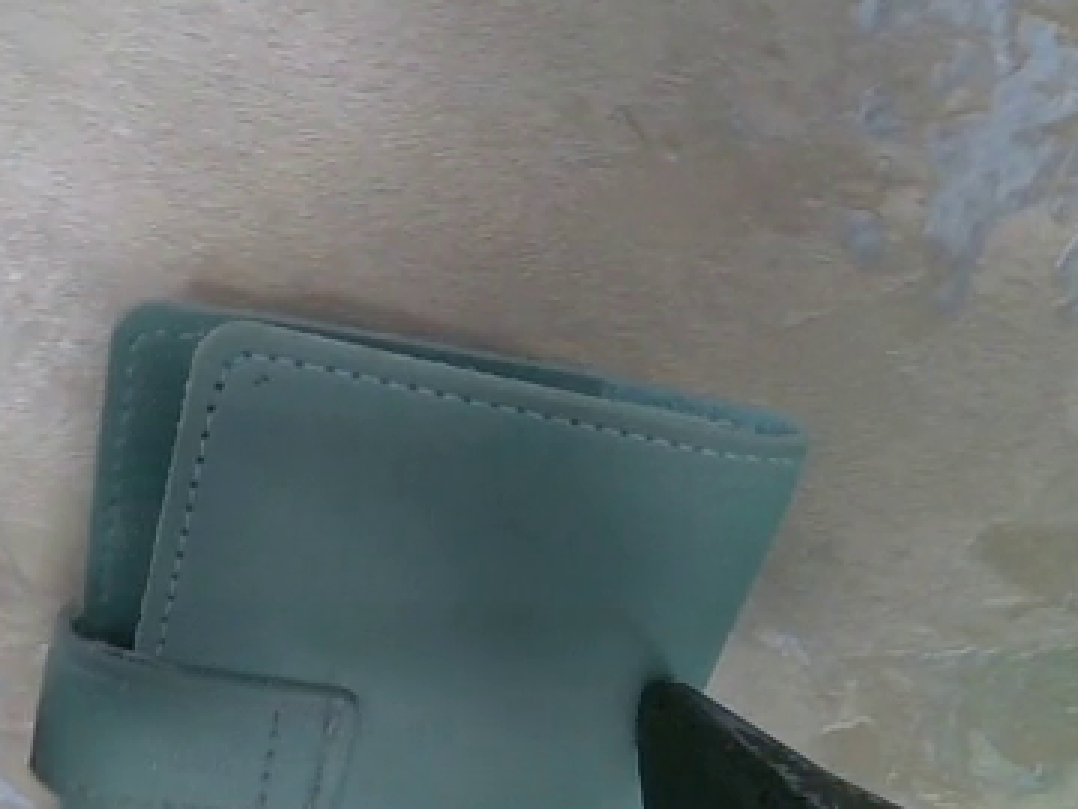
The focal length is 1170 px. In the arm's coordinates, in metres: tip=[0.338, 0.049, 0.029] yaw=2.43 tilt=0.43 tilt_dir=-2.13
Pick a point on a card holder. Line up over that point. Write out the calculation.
Card holder: at (405, 747)
Spot straight below the gripper: (310, 712)
Offset right in the image ≈ 0.012 m
Offset up in the image ≈ -0.002 m
Image right, in the arm's axes = (cos(yaw), sin(yaw)) = (cos(2.43), sin(2.43)) = (-0.757, 0.653)
Image up, in the arm's axes = (-sin(yaw), cos(yaw)) = (-0.653, -0.757)
Move = offset right × image right + offset up × image up = 0.012 × (-0.757, 0.653) + (-0.002) × (-0.653, -0.757) = (-0.008, 0.009) m
New position = tip + move = (0.338, 0.049) + (-0.008, 0.009) = (0.330, 0.058) m
Length of the move = √((-0.008)² + 0.009²) = 0.012 m
Lined up before the move (within 0.02 m)? 0.012 < 0.02, so yes
